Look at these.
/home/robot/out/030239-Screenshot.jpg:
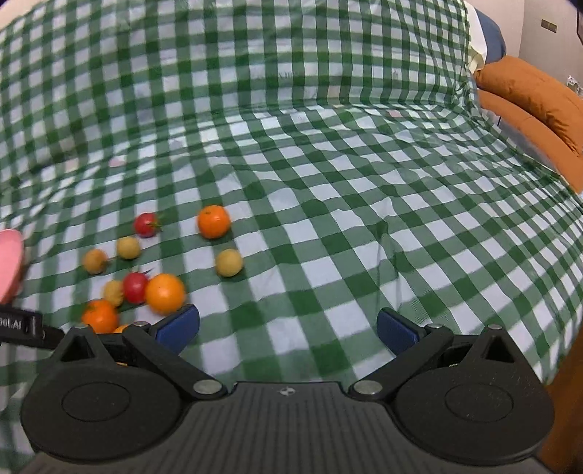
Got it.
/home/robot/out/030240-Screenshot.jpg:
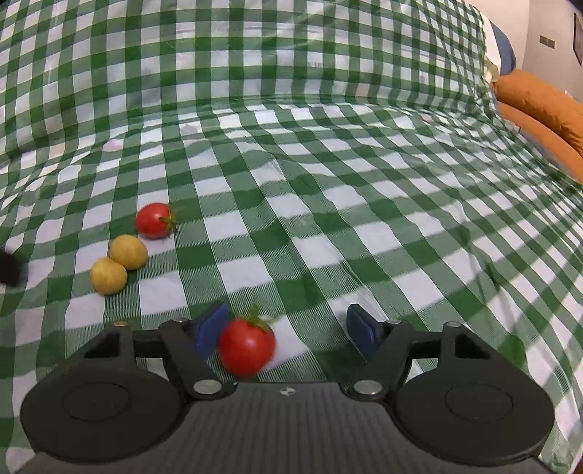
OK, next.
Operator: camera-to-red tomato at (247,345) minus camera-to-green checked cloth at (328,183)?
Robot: -6.3 inches
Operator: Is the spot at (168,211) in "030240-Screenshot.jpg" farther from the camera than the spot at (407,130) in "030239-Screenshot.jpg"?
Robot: No
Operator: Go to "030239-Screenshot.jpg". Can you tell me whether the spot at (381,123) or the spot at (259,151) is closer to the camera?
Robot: The spot at (259,151)
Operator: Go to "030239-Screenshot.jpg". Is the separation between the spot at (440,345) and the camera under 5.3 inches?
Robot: Yes
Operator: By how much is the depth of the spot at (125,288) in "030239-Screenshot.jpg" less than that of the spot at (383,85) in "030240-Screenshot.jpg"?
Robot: 11.0 inches
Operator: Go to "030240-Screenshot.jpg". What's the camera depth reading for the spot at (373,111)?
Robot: 17.7 inches
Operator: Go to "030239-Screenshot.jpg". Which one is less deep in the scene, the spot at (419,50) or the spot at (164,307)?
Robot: The spot at (164,307)
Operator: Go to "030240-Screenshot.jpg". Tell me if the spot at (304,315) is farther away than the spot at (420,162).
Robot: No
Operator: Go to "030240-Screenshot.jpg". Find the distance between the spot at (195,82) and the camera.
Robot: 15.4 inches
